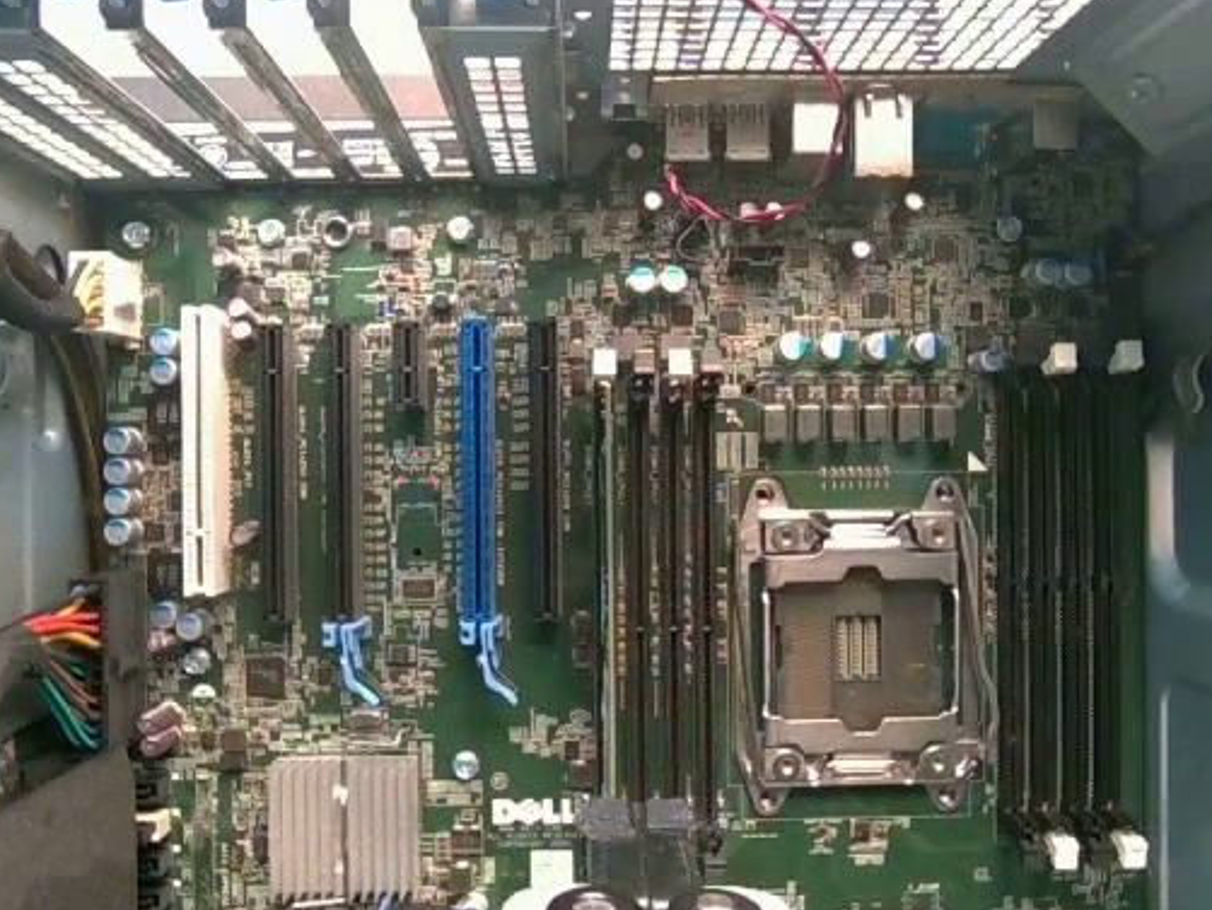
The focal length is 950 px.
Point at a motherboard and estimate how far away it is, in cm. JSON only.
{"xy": [546, 510], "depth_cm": 29.3}
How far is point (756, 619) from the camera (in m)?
0.30
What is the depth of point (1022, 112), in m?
0.28
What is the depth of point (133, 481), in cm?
29.3
